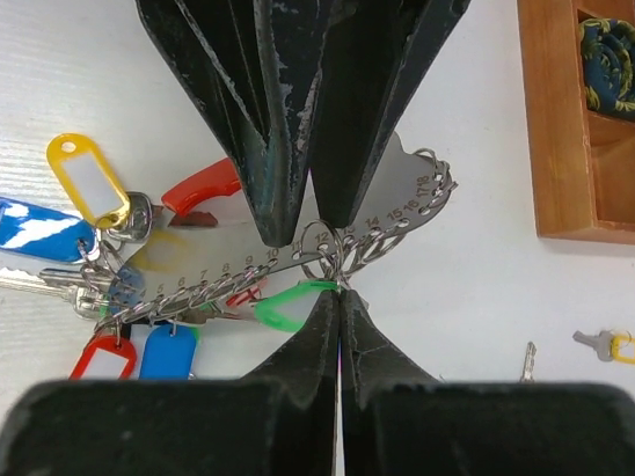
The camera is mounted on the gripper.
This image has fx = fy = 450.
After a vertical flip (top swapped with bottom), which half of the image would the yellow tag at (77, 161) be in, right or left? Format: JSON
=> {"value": "left"}
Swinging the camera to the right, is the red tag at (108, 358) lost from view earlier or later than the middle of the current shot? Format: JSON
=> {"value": "earlier"}
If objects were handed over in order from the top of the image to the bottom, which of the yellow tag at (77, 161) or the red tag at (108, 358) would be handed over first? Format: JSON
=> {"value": "the yellow tag"}
